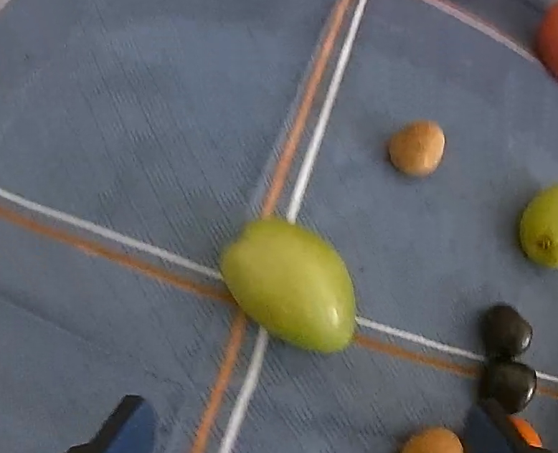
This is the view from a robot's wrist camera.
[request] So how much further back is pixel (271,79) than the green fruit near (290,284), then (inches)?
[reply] 2.4 in
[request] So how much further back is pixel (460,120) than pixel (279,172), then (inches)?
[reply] 1.3 in
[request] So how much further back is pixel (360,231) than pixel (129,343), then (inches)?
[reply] 1.4 in
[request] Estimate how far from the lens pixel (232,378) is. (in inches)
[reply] 5.9 in
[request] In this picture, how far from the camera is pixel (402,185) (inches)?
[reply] 7.6 in
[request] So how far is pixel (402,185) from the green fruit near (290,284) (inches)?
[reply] 3.4 in
